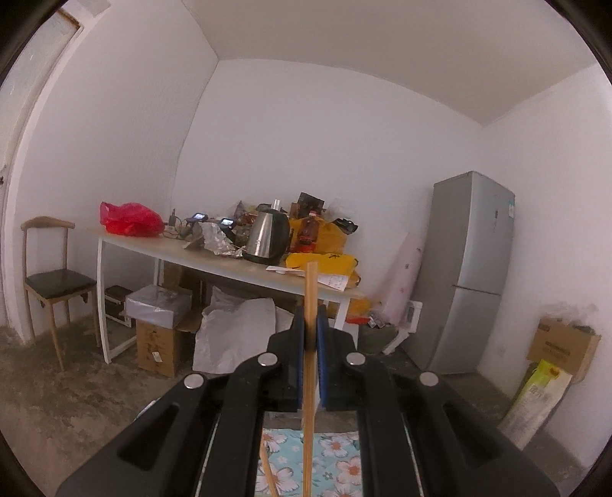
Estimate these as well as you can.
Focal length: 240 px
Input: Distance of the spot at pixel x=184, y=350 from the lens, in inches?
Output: It's 44.2 in away.
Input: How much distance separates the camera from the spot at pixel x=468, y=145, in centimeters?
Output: 192.4 cm from the camera.
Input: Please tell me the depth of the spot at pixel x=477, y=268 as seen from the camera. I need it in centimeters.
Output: Around 142.3 cm.
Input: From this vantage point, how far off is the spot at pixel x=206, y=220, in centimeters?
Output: The camera is 126.5 cm from the spot at pixel x=206, y=220.
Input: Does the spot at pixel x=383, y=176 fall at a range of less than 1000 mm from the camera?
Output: No.
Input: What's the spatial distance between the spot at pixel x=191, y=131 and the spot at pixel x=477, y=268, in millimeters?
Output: Estimated: 2885 mm.
